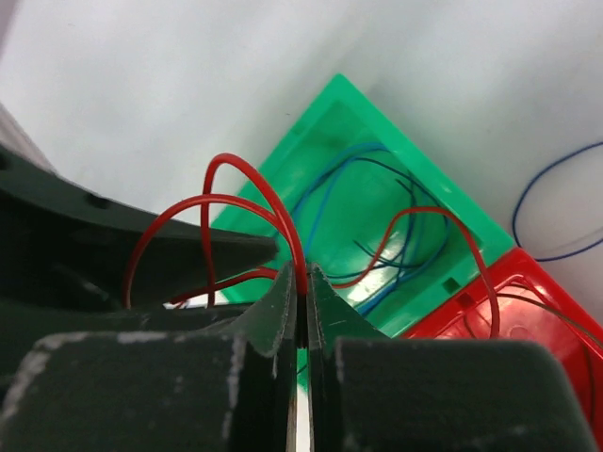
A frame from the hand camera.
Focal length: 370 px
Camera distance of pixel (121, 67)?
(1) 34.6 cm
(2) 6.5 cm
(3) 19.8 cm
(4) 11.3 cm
1

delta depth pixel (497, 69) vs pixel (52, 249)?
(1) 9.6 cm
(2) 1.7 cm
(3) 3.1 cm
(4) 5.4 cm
1

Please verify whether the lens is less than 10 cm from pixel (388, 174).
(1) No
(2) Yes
1

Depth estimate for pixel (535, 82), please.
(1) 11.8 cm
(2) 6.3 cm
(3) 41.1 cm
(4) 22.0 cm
4

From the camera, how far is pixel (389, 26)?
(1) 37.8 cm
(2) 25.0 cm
2

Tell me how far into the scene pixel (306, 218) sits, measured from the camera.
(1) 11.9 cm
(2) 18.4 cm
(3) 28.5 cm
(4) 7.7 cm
3

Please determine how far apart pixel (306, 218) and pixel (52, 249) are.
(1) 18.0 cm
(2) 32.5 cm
1

